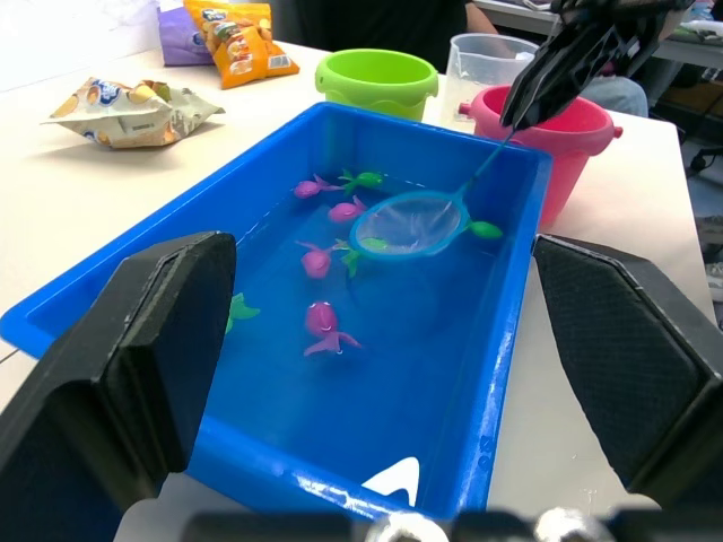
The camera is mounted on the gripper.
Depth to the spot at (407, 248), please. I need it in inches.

About 11.7 inches from the camera.

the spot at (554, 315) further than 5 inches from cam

no

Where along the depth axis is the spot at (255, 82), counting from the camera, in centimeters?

I'd say 70.7 centimeters.

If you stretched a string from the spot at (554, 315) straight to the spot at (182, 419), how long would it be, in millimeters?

The distance is about 73 millimeters.

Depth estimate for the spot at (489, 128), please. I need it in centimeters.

It's about 34.2 centimeters away.

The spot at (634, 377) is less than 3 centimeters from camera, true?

no

